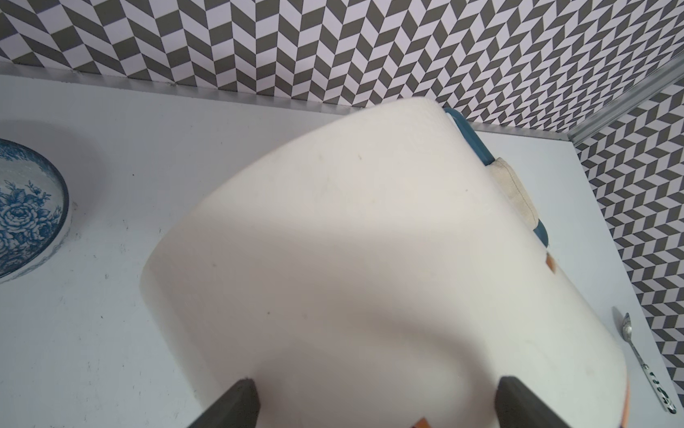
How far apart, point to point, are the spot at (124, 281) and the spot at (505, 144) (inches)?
26.0 inches
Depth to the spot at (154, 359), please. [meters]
0.268 meters
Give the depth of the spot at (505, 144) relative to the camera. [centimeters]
56.2 centimeters
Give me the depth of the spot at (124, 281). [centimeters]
28.6 centimeters
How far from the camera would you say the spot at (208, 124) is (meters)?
0.375 meters
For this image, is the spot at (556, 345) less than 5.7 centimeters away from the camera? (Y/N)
N
